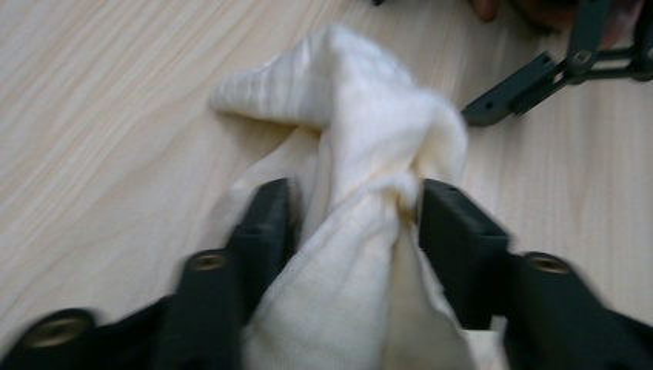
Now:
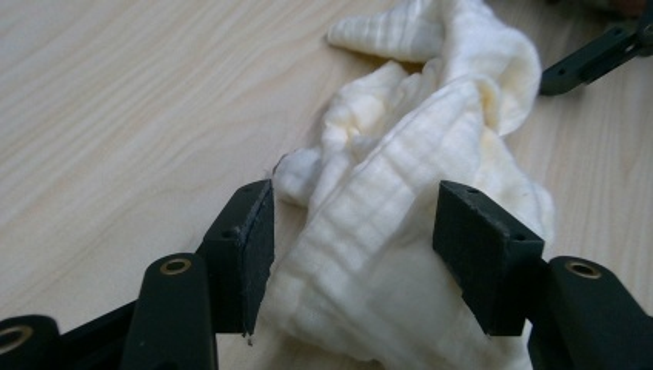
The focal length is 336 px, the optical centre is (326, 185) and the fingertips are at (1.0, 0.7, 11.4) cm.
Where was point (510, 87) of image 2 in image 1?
[431, 160]
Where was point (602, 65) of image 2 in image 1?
[532, 97]
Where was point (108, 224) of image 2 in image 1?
out of view
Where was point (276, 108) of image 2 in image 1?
[153, 207]
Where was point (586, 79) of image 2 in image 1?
[517, 111]
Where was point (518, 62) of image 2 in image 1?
[437, 132]
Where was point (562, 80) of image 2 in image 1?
[492, 113]
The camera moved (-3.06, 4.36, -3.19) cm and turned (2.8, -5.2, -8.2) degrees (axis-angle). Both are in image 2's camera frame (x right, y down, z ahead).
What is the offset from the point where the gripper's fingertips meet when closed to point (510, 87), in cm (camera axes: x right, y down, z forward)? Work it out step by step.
Same point in image 1: (431, 160)
Lens distortion: small
Without the rotation = (431, 160) rotated by (-2.8, 5.2, 8.2) degrees = (467, 194)
Parallax in y = 194 - 87 = 107 px
Pixels from centre = 194 - 185 = 9 px
Depth = (focal length × move down - pixels from centre × move ahead) / parallax = (336 × 4.36 - 9 × (-3.19)) / 107 = (1464.96 - (-28.71)) / 107 = 1493.67 / 107 = 14.0 cm
Right of the camera = (x - centre x) × depth / focal length = (510 - 326) × 14.0 / 336 = 7.7 cm
Down from the camera = (y - centre y) × depth / focal length = (87 - 185) × 14.0 / 336 = -4.1 cm
Offset = (right, down, depth) - fingertips = (7.7, -4.1, 14.0) - (1.0, 0.7, 11.4) = (6.7, -4.8, 2.6) cm
Would the fingertips close on that exact spot? no
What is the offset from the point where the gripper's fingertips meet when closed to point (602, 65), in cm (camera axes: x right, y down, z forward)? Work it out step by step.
Same point in image 1: (532, 97)
Lens distortion: small
Without the rotation = (532, 97) rotated by (-2.8, 5.2, 8.2) degrees = (584, 143)
Parallax in y = 143 - 65 = 78 px
Pixels from centre = 143 - 185 = -42 px
Depth = (focal length × move down - pixels from centre × move ahead) / parallax = (336 × 4.36 - (-42) × (-3.19)) / 78 = (1464.96 - 133.98) / 78 = 1330.98 / 78 = 17.1 cm
Right of the camera ≈ 14.2 cm
Down from the camera ≈ -6.2 cm
Offset = (right, down, depth) - fingertips = (14.2, -6.2, 17.1) - (1.0, 0.7, 11.4) = (13.2, -6.9, 5.7) cm
Would the fingertips close on that exact spot? no
